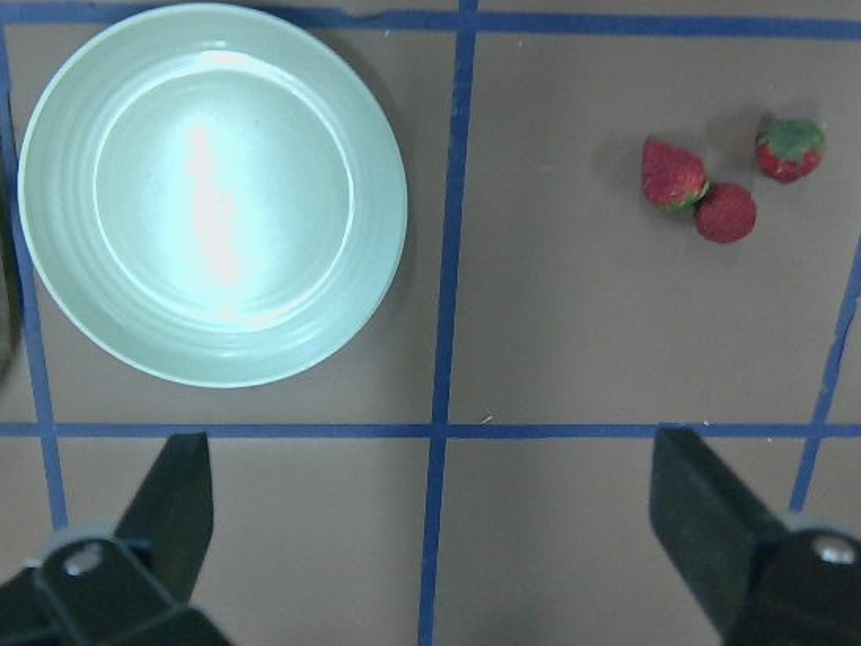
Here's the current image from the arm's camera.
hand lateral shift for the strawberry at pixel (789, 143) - right: 19.4 centimetres
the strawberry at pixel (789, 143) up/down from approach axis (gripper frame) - up: 5.5 centimetres
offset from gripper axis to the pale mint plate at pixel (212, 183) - left: 10.4 centimetres, then up: 3.4 centimetres
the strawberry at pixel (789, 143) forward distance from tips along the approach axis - 23.6 centimetres
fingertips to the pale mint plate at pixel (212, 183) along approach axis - 24.0 centimetres
